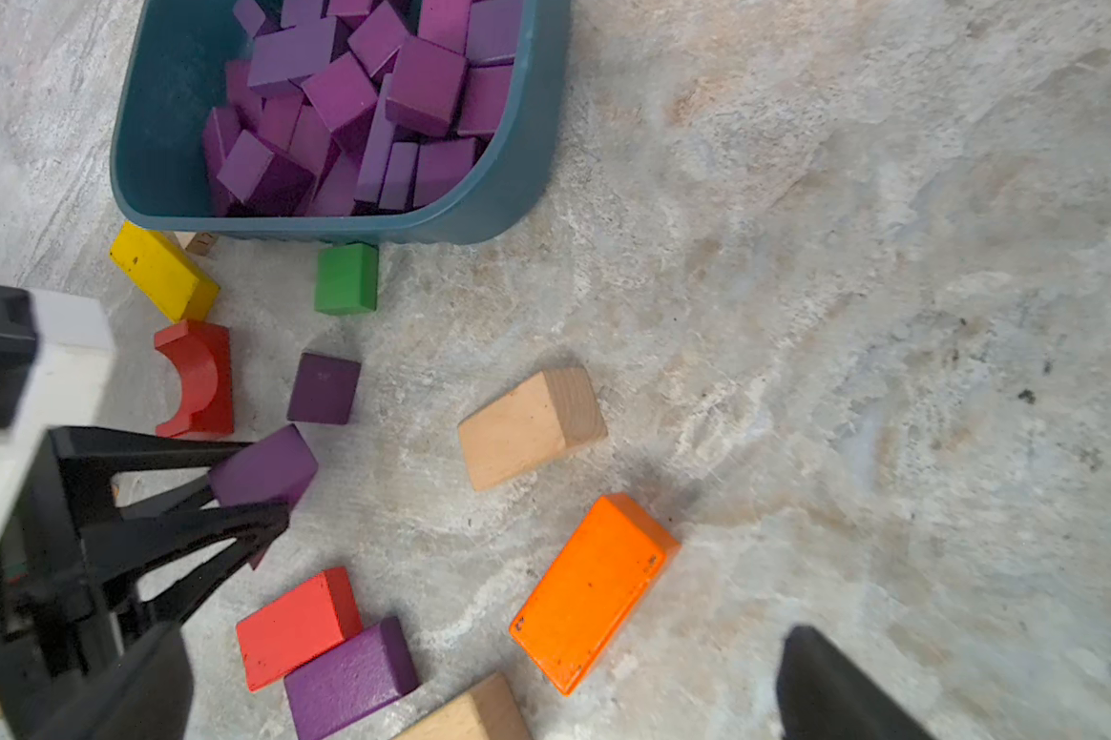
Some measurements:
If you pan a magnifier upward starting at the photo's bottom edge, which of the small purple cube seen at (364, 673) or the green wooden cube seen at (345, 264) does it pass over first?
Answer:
The small purple cube.
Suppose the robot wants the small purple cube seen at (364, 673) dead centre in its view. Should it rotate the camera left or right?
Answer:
Left.
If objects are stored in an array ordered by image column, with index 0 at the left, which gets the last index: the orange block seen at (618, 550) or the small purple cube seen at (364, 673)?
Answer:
The orange block.
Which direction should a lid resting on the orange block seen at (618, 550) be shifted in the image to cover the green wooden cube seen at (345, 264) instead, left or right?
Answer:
Left.
